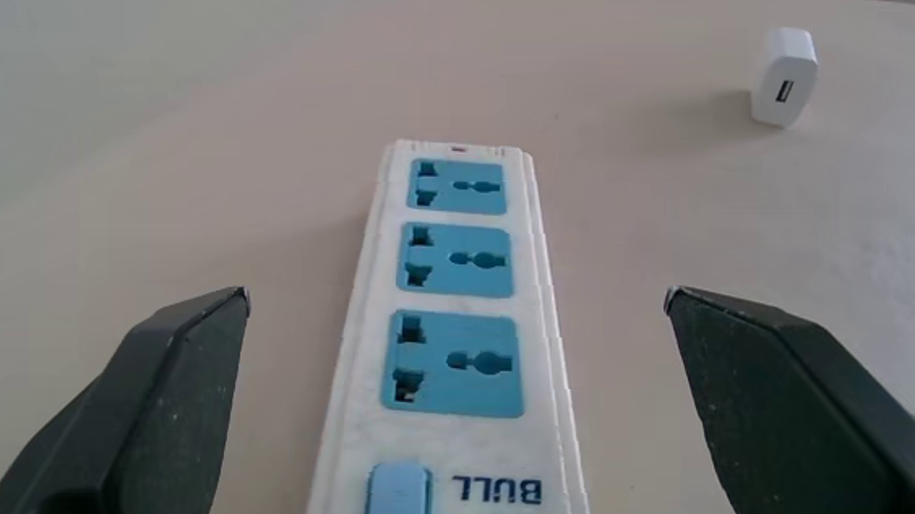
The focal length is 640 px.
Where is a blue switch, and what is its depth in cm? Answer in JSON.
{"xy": [401, 485], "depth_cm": 12.0}
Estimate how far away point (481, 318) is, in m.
0.162
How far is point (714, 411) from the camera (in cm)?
9.1
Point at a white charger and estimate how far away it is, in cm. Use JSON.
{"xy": [787, 68], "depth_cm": 32.1}
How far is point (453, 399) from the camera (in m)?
0.140
